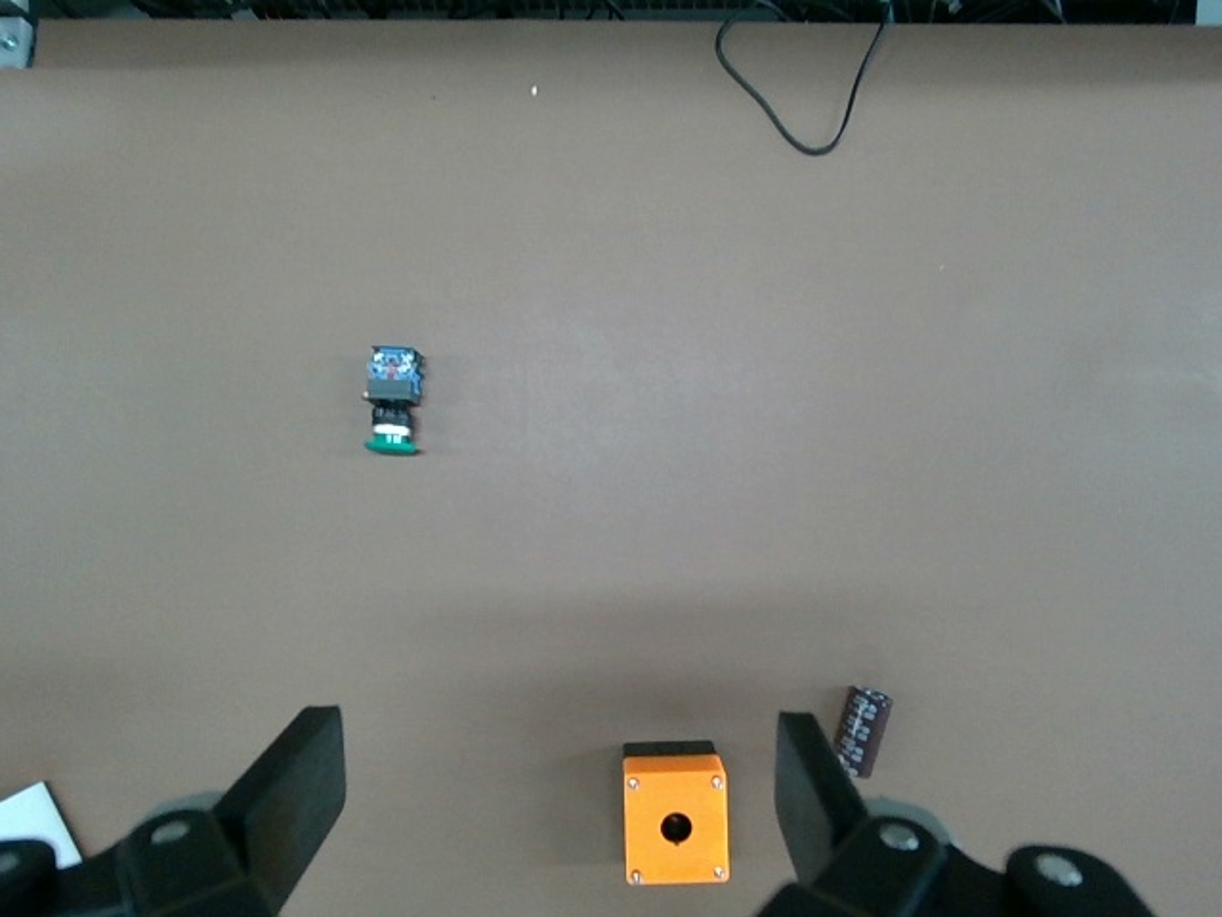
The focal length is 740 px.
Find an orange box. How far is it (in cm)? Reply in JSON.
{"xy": [676, 788], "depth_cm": 51.9}
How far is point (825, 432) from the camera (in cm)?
58.4
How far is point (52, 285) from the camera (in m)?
0.583
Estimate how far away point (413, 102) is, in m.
0.588
